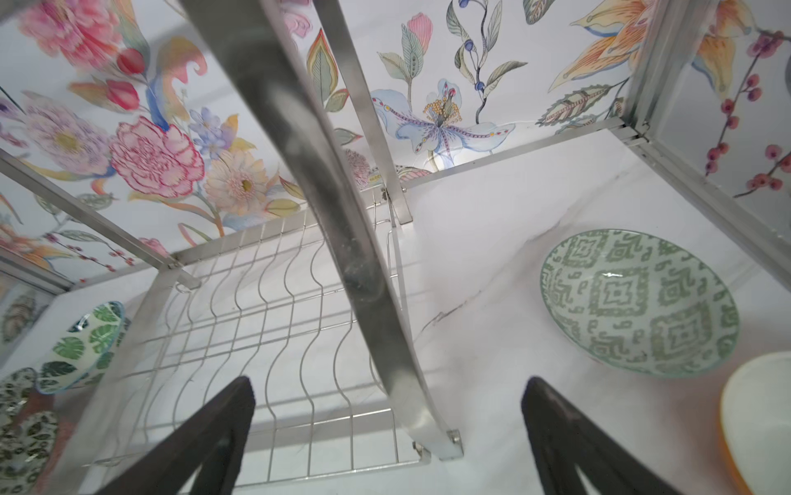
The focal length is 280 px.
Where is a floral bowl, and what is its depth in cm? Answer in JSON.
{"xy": [635, 300], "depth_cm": 25.2}
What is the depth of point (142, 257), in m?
0.408
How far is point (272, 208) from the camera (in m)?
0.535
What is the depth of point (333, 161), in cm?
9.8
